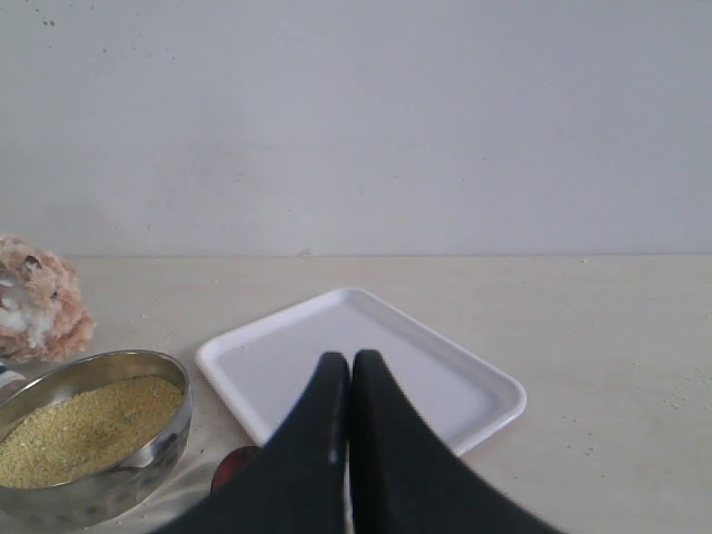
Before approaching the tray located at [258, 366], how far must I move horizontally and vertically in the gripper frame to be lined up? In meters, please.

0.084 m to the left; 0.213 m down

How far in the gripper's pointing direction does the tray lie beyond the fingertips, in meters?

about 0.338 m

